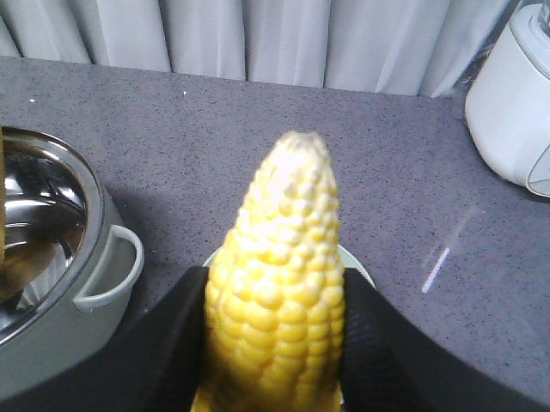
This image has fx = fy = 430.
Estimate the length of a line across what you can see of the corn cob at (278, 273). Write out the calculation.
True size ~ 3.3 cm
Opposite edges: (210, 270), (342, 276)
Size in the image = sqrt((342 - 210)**2 + (276 - 270)**2) = 132 px
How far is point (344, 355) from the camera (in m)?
0.087
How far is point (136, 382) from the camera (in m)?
0.066
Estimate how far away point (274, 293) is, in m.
0.097
